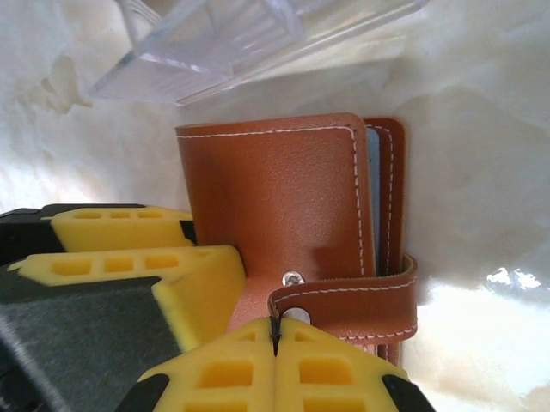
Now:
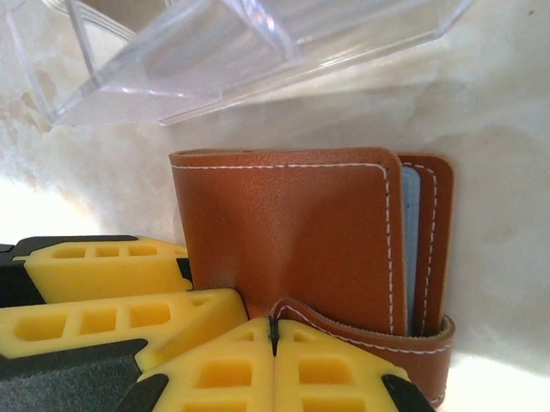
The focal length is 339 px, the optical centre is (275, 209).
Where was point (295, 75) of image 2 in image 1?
[289, 51]
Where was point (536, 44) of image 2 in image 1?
[482, 17]
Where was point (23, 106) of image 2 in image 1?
[42, 91]
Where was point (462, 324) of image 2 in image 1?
[434, 262]
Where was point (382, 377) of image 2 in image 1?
on the gripper
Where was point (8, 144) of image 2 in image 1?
[27, 127]
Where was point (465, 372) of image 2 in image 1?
[437, 306]
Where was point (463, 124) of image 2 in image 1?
[428, 87]
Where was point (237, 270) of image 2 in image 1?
[241, 223]
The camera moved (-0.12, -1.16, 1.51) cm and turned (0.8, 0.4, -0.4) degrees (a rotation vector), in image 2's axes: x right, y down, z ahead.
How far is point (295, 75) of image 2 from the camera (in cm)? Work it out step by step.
Match in image 1: (289, 51)
Lens distortion: small
Corrected for the turn = (289, 51) rotated by (-0.8, -0.4, 0.4) degrees = (288, 57)
Shift in y = 57 - 75 = -18 px
Pixels from centre = 57 - 209 = -152 px
Depth = (focal length * move down - pixels from centre * move ahead) / shift = (339 * (-1.16) - (-152) * 1.51) / (-18) = (-393.24 - (-229.52)) / (-18) = -163.72 / (-18) = 9.1 cm
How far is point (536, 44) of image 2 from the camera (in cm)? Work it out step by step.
Match in image 1: (482, 17)
Lens distortion: small
Corrected for the turn = (482, 17) rotated by (-0.8, -0.4, 0.4) degrees = (478, 25)
Shift in x = 478 - 536 = -58 px
Pixels from centre = 478 - 275 = 203 px
Depth = (focal length * move right - pixels from centre * move ahead) / shift = (339 * (-0.12) - 203 * 1.51) / (-58) = (-40.68 - 306.53) / (-58) = -347.21 / (-58) = 6.0 cm
